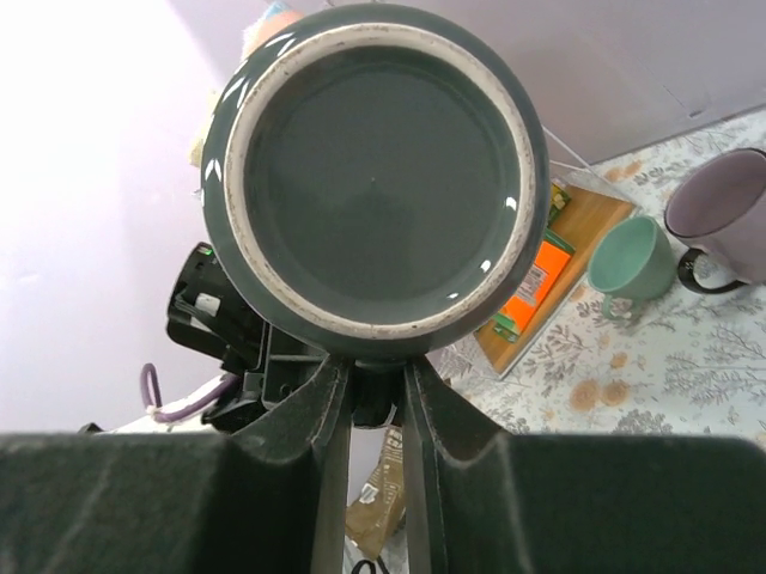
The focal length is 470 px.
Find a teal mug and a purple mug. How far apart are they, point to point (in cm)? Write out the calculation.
Teal mug: pixel (631, 257), depth ~ 53.6 cm
Purple mug: pixel (724, 197), depth ~ 43.2 cm
Offset in the image plane ~ 5.8 cm
Depth offset = 53.6 - 43.2 = 10.4 cm
Total distance = sqrt(offset in the image plane**2 + depth offset**2) = sqrt(5.8**2 + 10.4**2) = 11.9 cm
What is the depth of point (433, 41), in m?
0.10
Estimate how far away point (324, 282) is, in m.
0.11
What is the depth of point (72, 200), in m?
0.75
